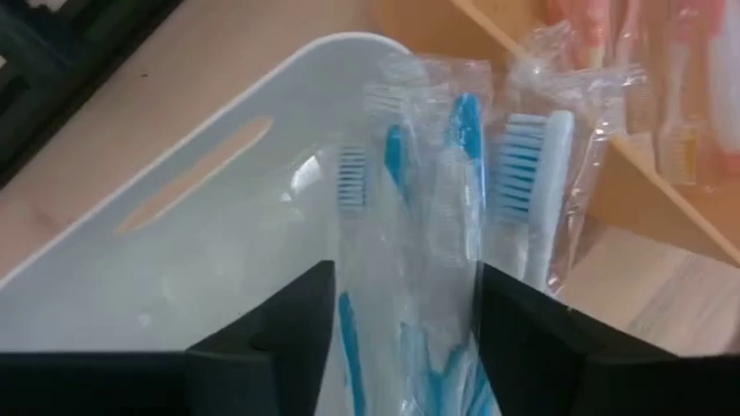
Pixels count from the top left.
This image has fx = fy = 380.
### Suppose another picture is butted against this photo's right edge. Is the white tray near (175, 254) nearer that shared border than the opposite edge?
no

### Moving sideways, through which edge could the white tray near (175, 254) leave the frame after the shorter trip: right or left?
left

